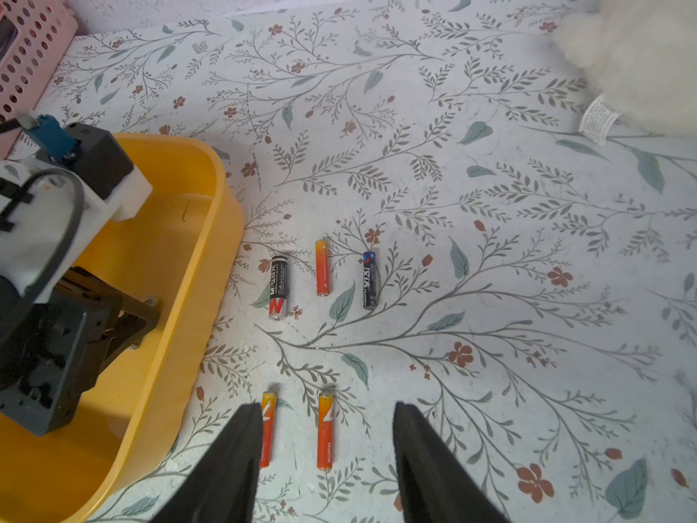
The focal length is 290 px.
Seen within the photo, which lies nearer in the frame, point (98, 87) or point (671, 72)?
point (671, 72)

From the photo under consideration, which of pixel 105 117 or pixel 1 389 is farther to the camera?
pixel 105 117

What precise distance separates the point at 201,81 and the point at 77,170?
0.256 meters

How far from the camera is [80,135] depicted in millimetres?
152

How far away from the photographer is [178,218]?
0.903 feet

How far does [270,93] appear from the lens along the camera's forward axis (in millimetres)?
321

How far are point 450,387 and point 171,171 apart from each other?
0.281 metres

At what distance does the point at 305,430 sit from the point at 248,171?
0.224 metres

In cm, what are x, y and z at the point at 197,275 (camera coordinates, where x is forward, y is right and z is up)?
(19.1, -10.3, -0.9)

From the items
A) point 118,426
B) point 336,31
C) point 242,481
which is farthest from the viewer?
point 336,31

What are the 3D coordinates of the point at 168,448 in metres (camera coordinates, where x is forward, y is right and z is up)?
(0.198, -0.127, -0.123)

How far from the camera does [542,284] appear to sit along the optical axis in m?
0.226

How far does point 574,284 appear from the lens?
22.4 centimetres

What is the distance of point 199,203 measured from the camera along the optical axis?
0.278m

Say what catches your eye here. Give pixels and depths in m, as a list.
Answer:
- storage box [192, 307]: 0.192 m
- soft toy [658, 59]: 0.208 m
- orange battery [326, 430]: 0.199 m

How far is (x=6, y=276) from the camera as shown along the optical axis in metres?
0.125

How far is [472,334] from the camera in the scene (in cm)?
21.9

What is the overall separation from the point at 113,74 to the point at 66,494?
17.39 inches
